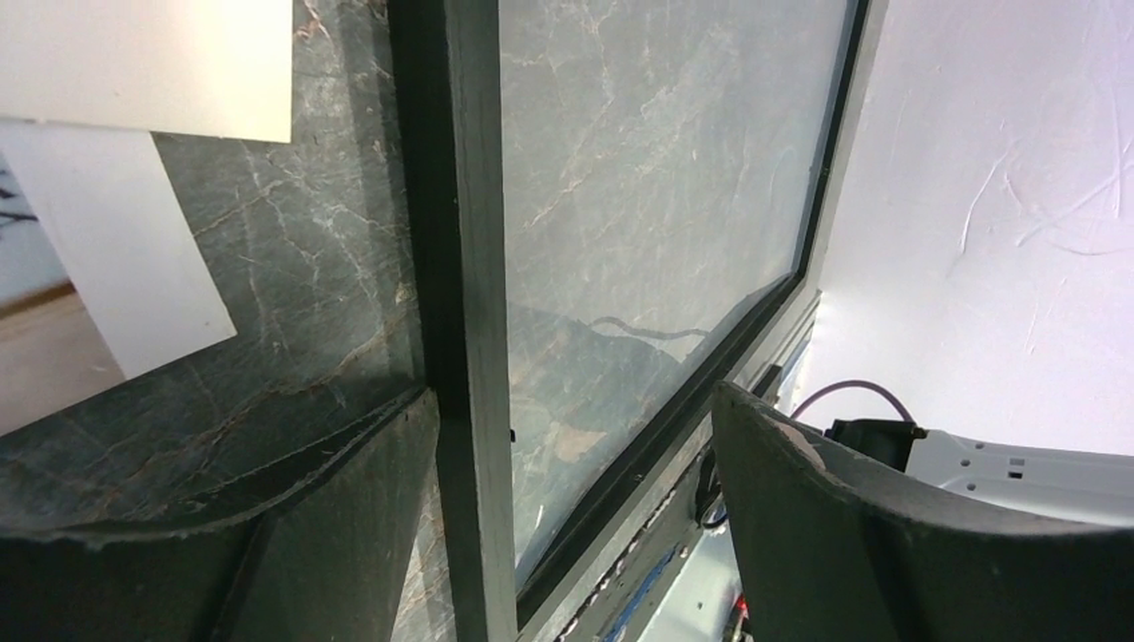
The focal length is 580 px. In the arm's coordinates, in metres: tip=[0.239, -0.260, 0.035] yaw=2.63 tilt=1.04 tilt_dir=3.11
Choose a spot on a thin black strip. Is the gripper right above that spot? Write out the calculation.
Thin black strip: at (443, 30)
Where the gripper would land: (501, 369)
Error right in the image ≈ -0.013 m
Error up in the image ≈ 0.084 m
Image right, in the arm's axes = (cos(yaw), sin(yaw)) = (cos(2.63), sin(2.63)) = (-0.872, 0.490)
Image up, in the arm's axes = (-sin(yaw), cos(yaw)) = (-0.490, -0.872)
Move = error right × image right + error up × image up = -0.013 × (-0.872, 0.490) + 0.084 × (-0.490, -0.872) = (-0.030, -0.080) m
New position = tip + move = (0.239, -0.260) + (-0.030, -0.080) = (0.209, -0.340) m
Distance to move = √((-0.030)² + (-0.080)²) = 0.085 m
Lined up (within 0.02 m)? 0.085 ≥ 0.02, so no
